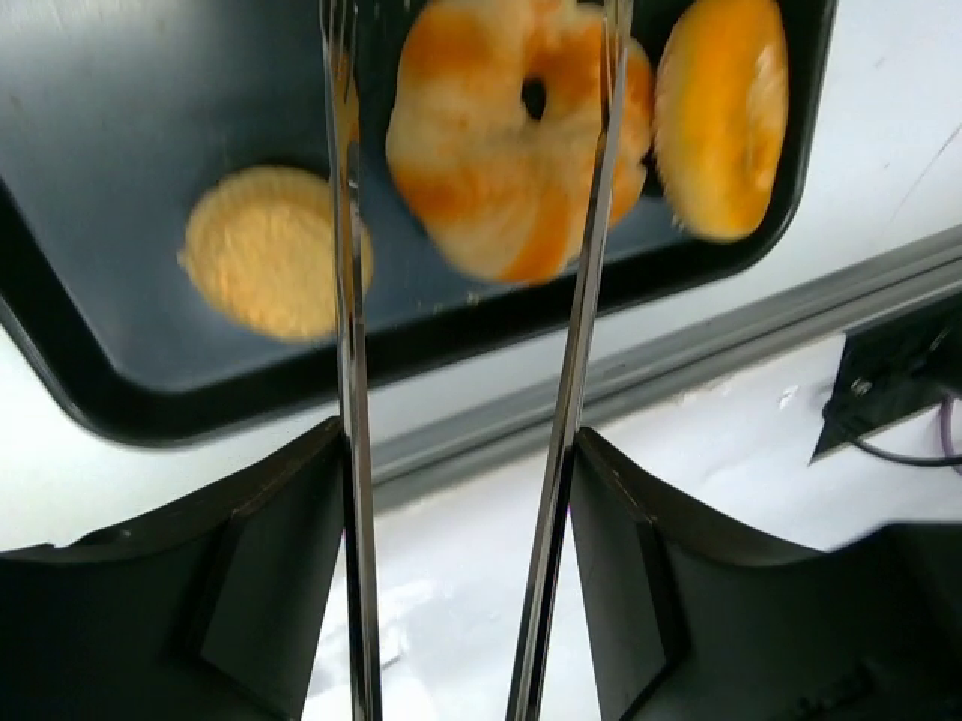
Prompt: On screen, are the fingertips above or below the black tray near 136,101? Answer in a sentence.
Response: In the picture, the fingertips are below the black tray near 136,101.

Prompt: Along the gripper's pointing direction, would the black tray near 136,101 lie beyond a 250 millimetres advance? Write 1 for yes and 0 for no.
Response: 0

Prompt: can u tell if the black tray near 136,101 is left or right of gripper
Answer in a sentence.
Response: To grasp the black tray near 136,101, the jaws have to slide left.

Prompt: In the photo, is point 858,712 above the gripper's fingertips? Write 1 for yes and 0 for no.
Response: 0.

